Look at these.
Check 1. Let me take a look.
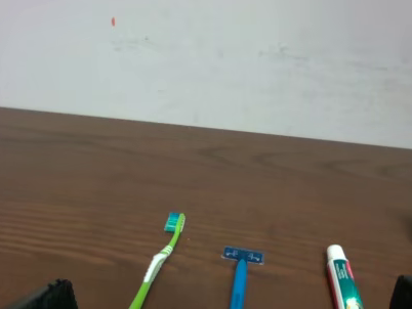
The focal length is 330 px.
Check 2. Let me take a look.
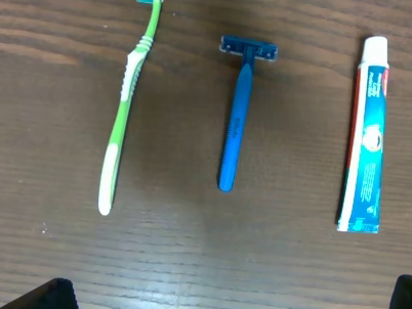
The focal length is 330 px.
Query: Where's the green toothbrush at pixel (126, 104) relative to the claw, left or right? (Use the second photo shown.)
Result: left
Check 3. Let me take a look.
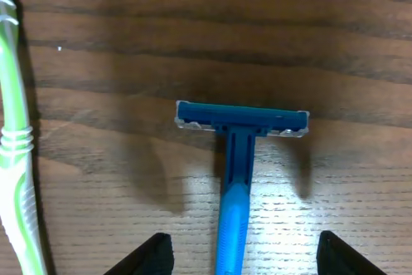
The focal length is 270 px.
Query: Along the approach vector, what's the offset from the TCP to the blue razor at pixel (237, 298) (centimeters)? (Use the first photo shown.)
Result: 13.5 centimetres
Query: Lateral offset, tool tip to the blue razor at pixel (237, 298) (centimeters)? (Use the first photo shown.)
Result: right 0.9 centimetres
